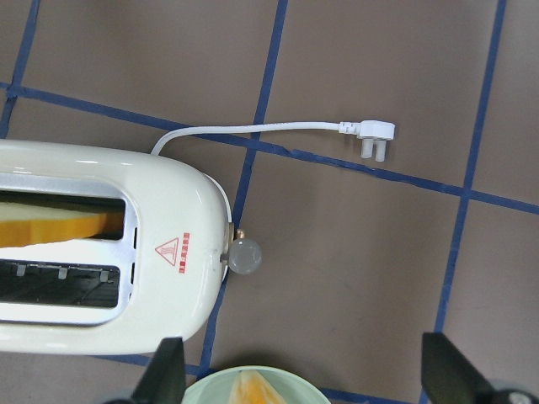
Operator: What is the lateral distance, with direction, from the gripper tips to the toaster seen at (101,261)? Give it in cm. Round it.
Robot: 12 cm to the left
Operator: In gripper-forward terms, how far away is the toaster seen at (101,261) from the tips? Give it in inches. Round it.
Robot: 3 in
